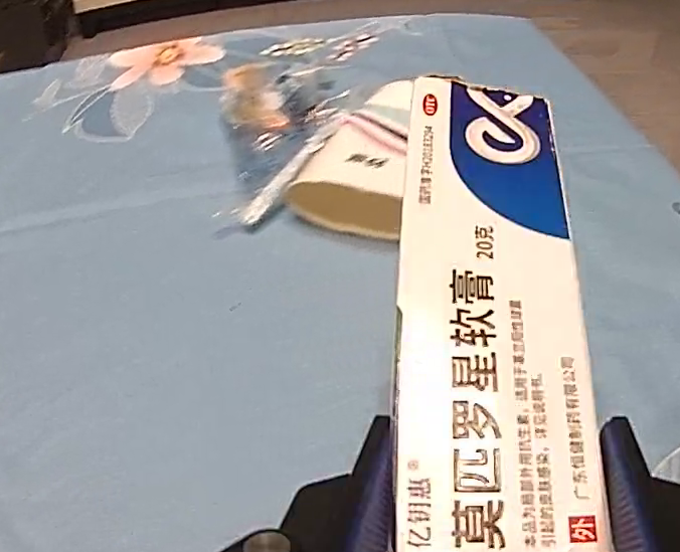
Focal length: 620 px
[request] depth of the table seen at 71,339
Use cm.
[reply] I'd say 29.6 centimeters.
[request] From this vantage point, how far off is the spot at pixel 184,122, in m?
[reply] Close to 0.438 meters.
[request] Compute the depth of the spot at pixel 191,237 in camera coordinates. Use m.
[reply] The spot at pixel 191,237 sits about 0.344 meters away.
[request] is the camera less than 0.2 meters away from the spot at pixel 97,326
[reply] No.
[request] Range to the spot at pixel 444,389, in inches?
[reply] The depth is 4.6 inches.
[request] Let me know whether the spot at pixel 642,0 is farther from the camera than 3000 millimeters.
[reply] No.
